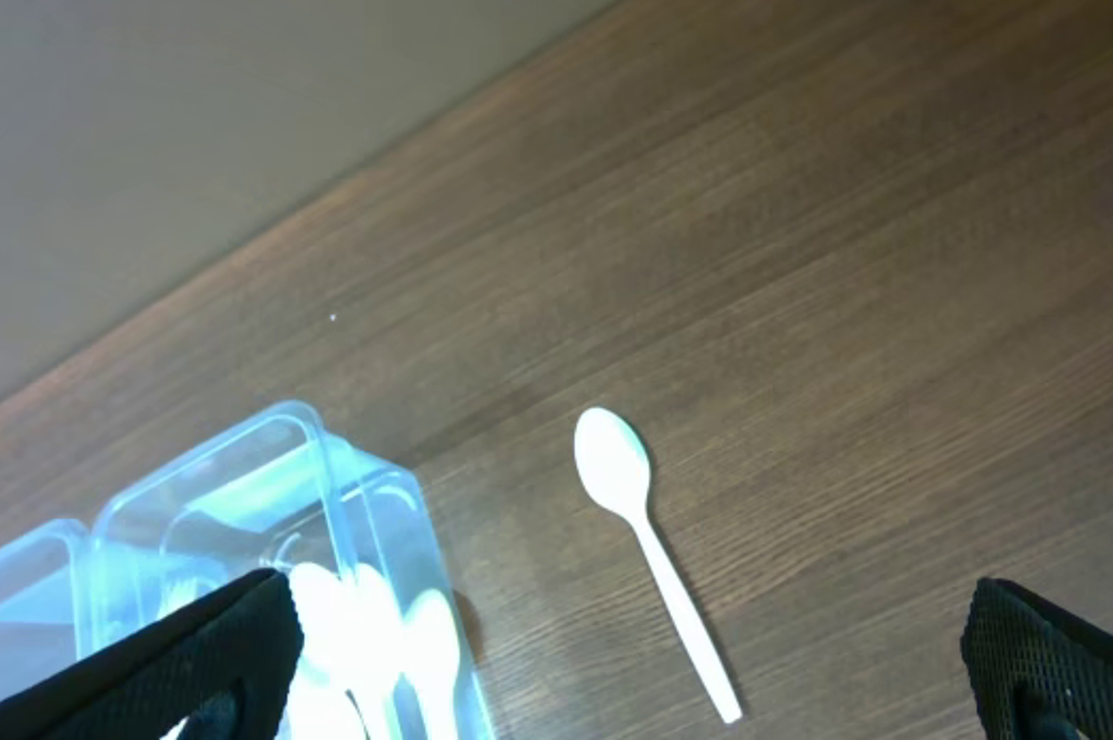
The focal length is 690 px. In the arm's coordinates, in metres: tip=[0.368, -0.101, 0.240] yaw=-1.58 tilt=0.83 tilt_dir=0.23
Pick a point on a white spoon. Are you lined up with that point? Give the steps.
White spoon: pixel (609, 453)
Going straight down, the gripper lands at: (770, 618)
Offset right in the image ≈ -0.079 m
Offset up in the image ≈ 0.083 m
Image right, in the arm's axes = (cos(yaw), sin(yaw)) = (cos(-1.58), sin(-1.58)) = (-0.009, -1.000)
Image up, in the arm's axes = (-sin(yaw), cos(yaw)) = (1.000, -0.009)
Move = offset right × image right + offset up × image up = -0.079 × (-0.009, -1.000) + 0.083 × (1.000, -0.009) = (0.084, 0.078) m
Target = tip + move = (0.368, -0.101) + (0.084, 0.078) = (0.452, -0.023) m
Distance to move = √(0.084² + 0.078²) = 0.115 m
Lined up (within 0.02 m)? 0.115 ≥ 0.02, so no
